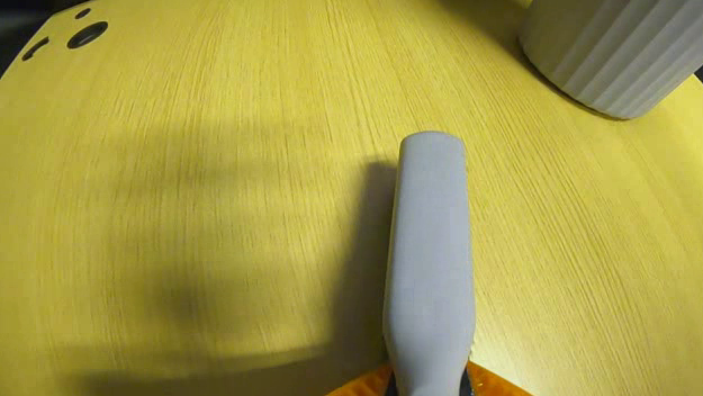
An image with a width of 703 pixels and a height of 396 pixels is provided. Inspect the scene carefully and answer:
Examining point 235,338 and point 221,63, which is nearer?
point 235,338

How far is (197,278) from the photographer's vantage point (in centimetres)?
16.7

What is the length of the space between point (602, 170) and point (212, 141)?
27.0 centimetres

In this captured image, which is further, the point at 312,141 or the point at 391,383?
the point at 312,141

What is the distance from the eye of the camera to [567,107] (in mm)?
247

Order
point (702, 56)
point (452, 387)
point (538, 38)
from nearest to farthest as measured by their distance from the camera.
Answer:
1. point (452, 387)
2. point (702, 56)
3. point (538, 38)

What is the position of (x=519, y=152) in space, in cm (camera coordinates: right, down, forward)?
(11.0, -3.5, 21.9)

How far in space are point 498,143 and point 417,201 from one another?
110 millimetres

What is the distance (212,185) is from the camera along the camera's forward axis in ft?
0.629

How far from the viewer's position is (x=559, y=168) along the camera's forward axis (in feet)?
0.707

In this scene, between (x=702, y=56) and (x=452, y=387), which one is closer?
(x=452, y=387)

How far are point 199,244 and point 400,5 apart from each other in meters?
0.284

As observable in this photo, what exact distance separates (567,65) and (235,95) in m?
0.252

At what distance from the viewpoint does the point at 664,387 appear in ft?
0.449

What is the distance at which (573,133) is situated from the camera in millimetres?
234

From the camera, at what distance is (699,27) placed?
0.129 metres

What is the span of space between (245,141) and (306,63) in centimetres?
8.5

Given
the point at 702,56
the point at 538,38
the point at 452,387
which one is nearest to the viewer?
the point at 452,387

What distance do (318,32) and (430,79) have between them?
0.337ft

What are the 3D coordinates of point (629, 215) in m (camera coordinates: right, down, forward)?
(0.197, 0.014, 0.202)

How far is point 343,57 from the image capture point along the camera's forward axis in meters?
0.249

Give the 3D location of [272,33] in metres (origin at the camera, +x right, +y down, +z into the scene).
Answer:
(-0.070, -0.148, 0.259)

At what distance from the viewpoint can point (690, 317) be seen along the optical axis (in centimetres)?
16.2
